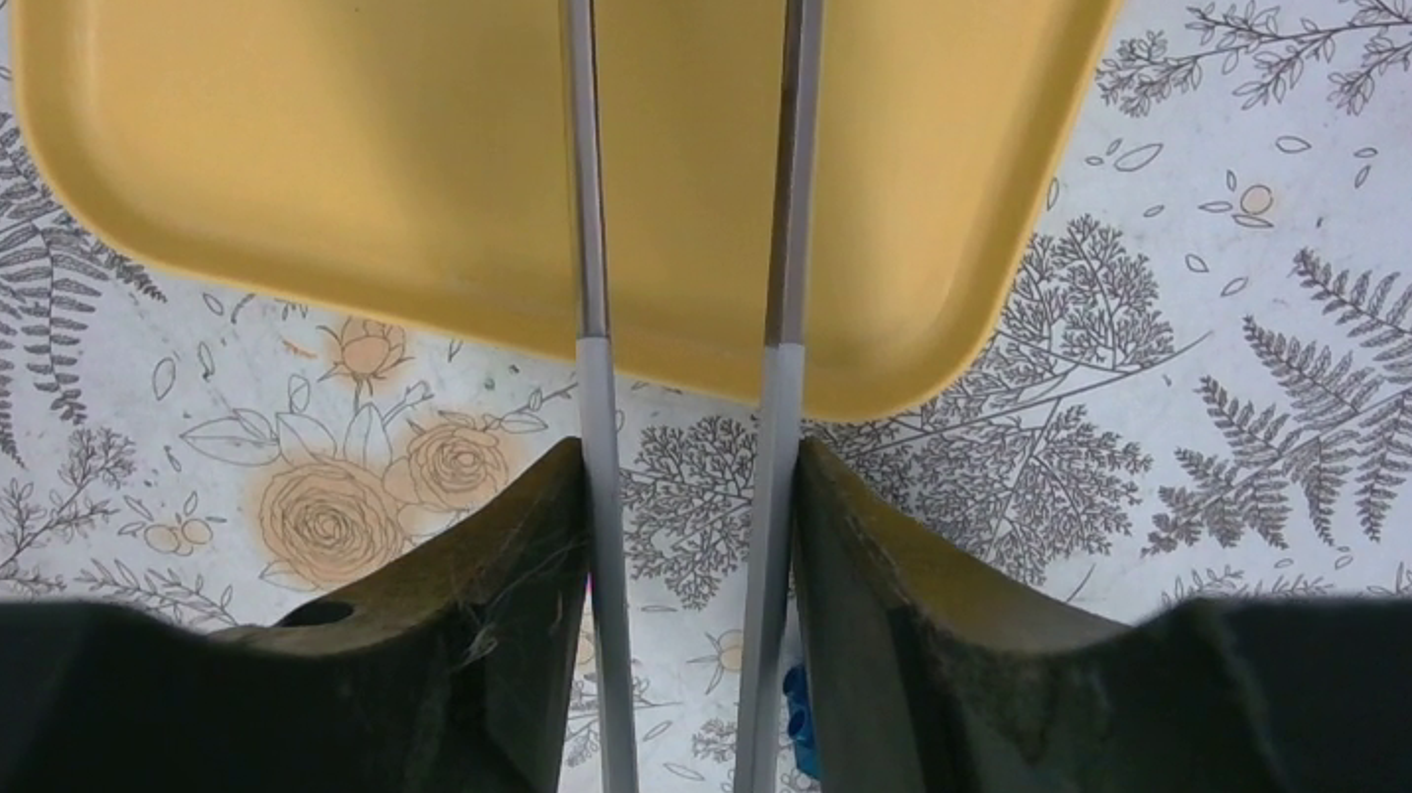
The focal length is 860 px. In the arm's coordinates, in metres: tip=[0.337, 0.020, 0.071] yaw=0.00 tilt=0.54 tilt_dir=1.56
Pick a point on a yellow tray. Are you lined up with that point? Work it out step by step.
Yellow tray: at (288, 66)
Going straight down, the gripper lands at: (691, 342)
Gap right in the image ≈ -0.088 m
Gap up in the image ≈ 0.066 m
Image right, in the arm's axes = (cos(yaw), sin(yaw)) = (cos(0.00), sin(0.00)) = (1.000, 0.000)
Image up, in the arm's axes = (-sin(yaw), cos(yaw)) = (0.000, 1.000)
Move = gap right × image right + gap up × image up = -0.088 × (1.000, 0.000) + 0.066 × (0.000, 1.000) = (-0.088, 0.066) m
Target = tip + move = (0.337, 0.020) + (-0.088, 0.066) = (0.249, 0.086) m
Length of the move = √((-0.088)² + 0.066²) = 0.110 m
Lined up (within 0.02 m)? 0.110 ≥ 0.02, so no
